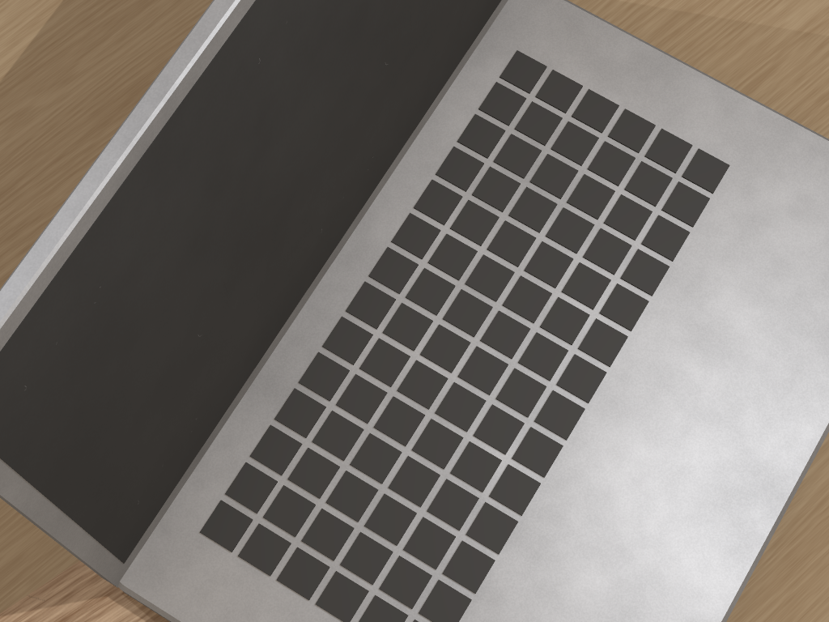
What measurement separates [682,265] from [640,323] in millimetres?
33

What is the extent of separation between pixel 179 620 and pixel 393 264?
0.18 meters

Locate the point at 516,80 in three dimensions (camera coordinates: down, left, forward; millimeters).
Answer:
(-106, -47, 721)

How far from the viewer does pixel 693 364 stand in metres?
0.68

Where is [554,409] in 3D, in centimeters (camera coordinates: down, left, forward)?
(4.2, -6.0, 67.1)

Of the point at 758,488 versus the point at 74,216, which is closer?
the point at 74,216

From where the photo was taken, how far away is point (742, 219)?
2.298 feet

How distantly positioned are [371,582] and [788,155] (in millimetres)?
269

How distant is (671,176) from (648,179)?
0.036ft

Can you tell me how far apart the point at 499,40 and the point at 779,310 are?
0.585 feet

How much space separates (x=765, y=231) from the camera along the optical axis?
699 mm

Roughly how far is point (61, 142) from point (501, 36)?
20.9cm

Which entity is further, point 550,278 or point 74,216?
point 550,278

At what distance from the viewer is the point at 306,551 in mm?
652

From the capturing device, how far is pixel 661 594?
64.7 centimetres

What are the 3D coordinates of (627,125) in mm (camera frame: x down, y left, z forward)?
(-84, -97, 714)

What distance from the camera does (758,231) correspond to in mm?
699

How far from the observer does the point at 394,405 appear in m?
0.67

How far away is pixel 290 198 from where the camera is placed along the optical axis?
616 millimetres

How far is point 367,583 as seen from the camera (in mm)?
648
